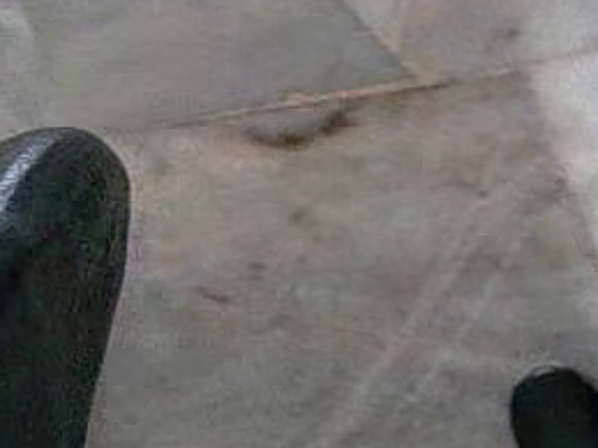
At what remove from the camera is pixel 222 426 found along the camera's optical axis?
2.374 ft

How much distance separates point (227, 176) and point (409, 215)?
0.472 ft

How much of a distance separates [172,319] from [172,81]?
183mm

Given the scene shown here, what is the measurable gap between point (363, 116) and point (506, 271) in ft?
0.51

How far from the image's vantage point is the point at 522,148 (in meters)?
0.67

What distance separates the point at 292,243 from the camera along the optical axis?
2.344ft

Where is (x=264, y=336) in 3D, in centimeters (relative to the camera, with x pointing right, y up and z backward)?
(-2.5, -8.2, -71.8)

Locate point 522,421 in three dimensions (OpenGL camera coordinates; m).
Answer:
(0.156, -0.137, -0.661)

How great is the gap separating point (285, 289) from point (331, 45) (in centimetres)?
18.8

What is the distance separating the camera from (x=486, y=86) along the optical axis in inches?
26.79

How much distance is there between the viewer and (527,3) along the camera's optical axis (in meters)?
0.67

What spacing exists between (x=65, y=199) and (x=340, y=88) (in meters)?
0.63

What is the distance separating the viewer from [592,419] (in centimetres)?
64.4

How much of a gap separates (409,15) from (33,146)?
24.82 inches

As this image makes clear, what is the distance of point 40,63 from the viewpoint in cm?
76.8

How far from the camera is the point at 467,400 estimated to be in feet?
2.23

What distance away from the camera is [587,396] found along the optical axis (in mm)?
652

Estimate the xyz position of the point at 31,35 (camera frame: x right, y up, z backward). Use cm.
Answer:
(-21.7, 15.4, -77.1)
